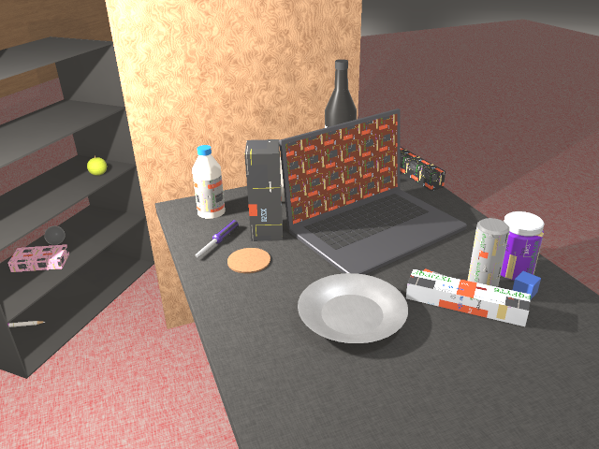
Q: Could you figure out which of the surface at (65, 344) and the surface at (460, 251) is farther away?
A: The surface at (65, 344).
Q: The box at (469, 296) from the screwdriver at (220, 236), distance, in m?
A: Approx. 0.509 m.
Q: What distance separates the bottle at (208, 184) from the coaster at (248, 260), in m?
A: Approx. 0.219 m.
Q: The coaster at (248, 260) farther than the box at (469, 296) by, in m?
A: Approx. 0.162 m.
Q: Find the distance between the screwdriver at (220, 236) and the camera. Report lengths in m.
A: Approx. 1.126 m.
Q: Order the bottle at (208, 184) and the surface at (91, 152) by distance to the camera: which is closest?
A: The bottle at (208, 184).
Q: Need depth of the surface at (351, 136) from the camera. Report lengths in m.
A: Approx. 1.171 m.
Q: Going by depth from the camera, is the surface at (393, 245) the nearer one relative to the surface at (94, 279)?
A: Yep.
